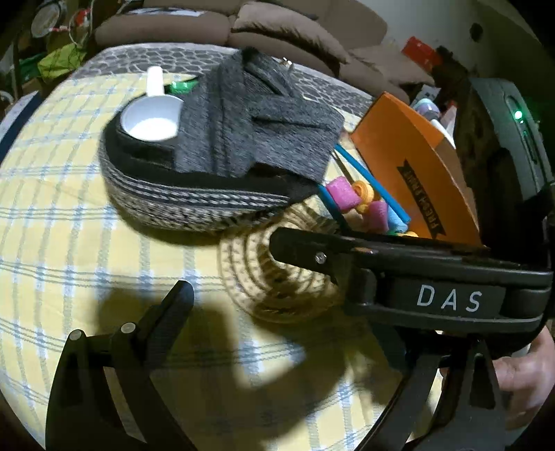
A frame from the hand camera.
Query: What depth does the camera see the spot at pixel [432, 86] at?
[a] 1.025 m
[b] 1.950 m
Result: [a] 1.025 m
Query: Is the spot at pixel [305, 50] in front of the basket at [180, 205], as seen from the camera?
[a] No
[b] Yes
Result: [a] No
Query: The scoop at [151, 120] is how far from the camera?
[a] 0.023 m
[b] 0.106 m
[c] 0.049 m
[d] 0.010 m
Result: [b] 0.106 m
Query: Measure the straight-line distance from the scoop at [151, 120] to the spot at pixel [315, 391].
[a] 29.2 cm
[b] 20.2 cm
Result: [b] 20.2 cm
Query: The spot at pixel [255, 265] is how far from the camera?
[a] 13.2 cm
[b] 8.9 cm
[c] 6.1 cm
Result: [a] 13.2 cm
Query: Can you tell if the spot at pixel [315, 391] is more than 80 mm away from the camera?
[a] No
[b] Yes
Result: [b] Yes
